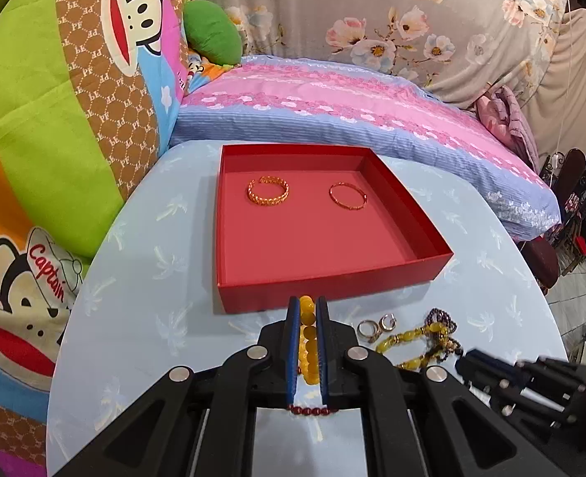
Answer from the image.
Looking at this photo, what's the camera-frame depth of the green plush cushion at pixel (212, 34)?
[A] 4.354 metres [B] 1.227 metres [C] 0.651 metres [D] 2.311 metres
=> [C] 0.651 metres
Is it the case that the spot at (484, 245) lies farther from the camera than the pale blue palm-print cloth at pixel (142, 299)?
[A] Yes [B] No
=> [A] Yes
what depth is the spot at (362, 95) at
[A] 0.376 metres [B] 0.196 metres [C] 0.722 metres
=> [C] 0.722 metres
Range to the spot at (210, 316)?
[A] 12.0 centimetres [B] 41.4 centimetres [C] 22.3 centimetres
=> [C] 22.3 centimetres
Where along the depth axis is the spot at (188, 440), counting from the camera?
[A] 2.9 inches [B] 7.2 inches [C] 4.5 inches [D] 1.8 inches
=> [D] 1.8 inches
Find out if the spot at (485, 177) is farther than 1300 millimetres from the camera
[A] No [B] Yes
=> [A] No
